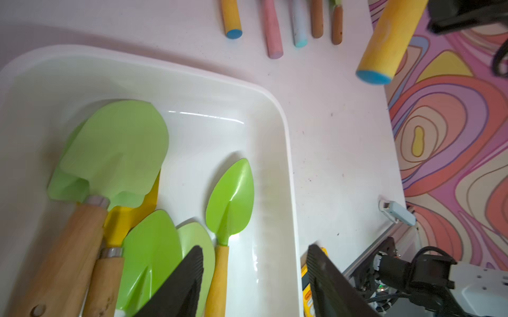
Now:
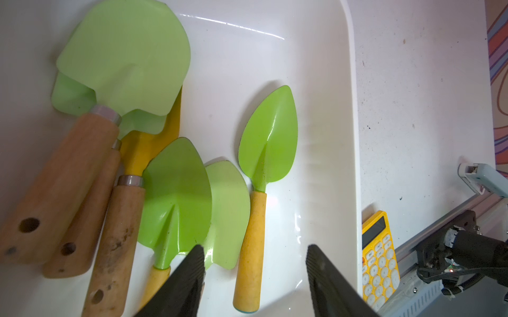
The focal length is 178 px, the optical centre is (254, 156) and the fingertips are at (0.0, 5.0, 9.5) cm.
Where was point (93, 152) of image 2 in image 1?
[88, 238]
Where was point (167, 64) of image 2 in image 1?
[150, 152]
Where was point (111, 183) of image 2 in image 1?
[95, 256]
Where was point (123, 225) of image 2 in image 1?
[106, 295]
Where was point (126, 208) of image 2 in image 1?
[108, 279]
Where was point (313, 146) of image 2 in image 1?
[266, 202]
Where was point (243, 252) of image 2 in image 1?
[208, 303]
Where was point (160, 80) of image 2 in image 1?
[144, 165]
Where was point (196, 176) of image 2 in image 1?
[168, 240]
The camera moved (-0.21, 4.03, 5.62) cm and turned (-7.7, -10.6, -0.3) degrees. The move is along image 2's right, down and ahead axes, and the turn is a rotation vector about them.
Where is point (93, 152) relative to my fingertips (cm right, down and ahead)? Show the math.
Match in image 1: (88, 238)
Lens distortion: small
Without the rotation = (88, 238) rotated by (7.7, 10.6, 0.3) degrees = (146, 201)
Disparity in x = 146 - 93 = 53 px
Pixels from centre = 146 - 254 = -108 px
Depth = (focal length * move right - pixels from centre * move ahead) / disparity = (178 * (-0.21) - (-108) * 5.62) / 53 = (-37.38 - (-606.96)) / 53 = 569.58 / 53 = 10.7 cm
Right of the camera = (x - centre x) * depth / focal length = (93 - 254) * 10.7 / 178 = -9.7 cm
Down from the camera = (y - centre y) * depth / focal length = (152 - 156) * 10.7 / 178 = -0.2 cm
Offset = (right, down, depth) - fingertips = (-9.7, -0.2, 10.7) - (0.0, 5.0, 9.5) = (-9.7, -5.2, 1.2) cm
Between the fingers? no
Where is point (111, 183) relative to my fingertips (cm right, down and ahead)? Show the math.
Match in image 1: (95, 256)
Lens distortion: small
Without the rotation = (95, 256) rotated by (7.7, 10.6, 0.3) degrees = (153, 216)
Disparity in x = 153 - 111 = 42 px
Pixels from centre = 153 - 254 = -101 px
Depth = (focal length * move right - pixels from centre * move ahead) / disparity = (178 * (-0.21) - (-101) * 5.62) / 42 = (-37.38 - (-567.62)) / 42 = 530.24 / 42 = 12.6 cm
Right of the camera = (x - centre x) * depth / focal length = (111 - 254) * 12.6 / 178 = -10.1 cm
Down from the camera = (y - centre y) * depth / focal length = (183 - 156) * 12.6 / 178 = 1.9 cm
Offset = (right, down, depth) - fingertips = (-10.1, 1.9, 12.6) - (0.0, 5.0, 9.5) = (-10.1, -3.1, 3.1) cm
Between the fingers? no
